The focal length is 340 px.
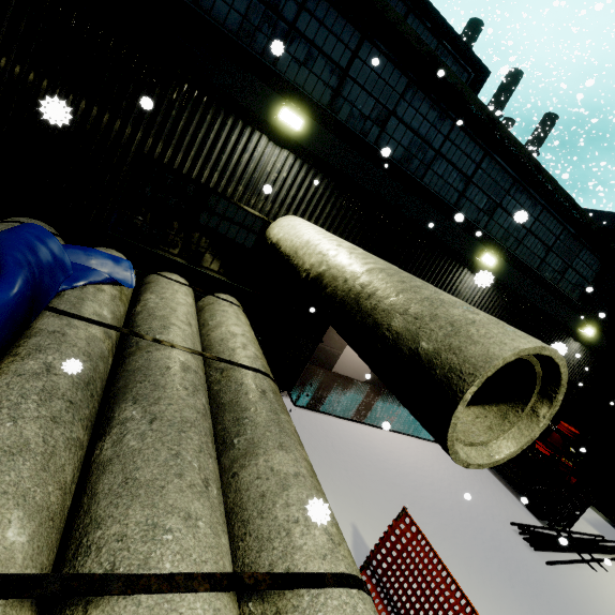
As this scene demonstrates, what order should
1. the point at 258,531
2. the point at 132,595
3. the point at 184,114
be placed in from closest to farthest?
the point at 132,595 < the point at 258,531 < the point at 184,114

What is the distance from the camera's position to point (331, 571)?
240cm

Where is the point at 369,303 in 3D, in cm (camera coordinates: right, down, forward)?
(60, -4, 338)

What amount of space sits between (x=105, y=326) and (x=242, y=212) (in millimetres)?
3768

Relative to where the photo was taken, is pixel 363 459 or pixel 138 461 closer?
pixel 138 461

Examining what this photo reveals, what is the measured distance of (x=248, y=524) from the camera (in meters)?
2.69

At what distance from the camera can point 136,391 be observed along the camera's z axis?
10.3 ft

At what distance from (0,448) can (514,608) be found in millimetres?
7763

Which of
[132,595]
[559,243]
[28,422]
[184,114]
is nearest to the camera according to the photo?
[132,595]

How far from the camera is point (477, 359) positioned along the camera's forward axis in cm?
232

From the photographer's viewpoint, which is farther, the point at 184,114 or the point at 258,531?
the point at 184,114

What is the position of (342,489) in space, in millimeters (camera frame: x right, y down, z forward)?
(628, 3291, 6372)

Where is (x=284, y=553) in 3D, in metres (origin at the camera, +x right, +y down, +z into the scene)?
(-0.16, 1.71, 2.45)

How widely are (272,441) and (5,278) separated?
2.57 metres

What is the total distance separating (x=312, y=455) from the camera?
6.80 meters

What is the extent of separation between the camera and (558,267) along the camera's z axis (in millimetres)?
10432

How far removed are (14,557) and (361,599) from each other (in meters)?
2.03

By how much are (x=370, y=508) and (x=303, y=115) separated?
23.6 ft

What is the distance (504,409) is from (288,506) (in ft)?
6.29

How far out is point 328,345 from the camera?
11.0 m

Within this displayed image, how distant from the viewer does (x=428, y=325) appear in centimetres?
275

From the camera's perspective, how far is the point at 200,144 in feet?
18.9

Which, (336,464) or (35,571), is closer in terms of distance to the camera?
(35,571)
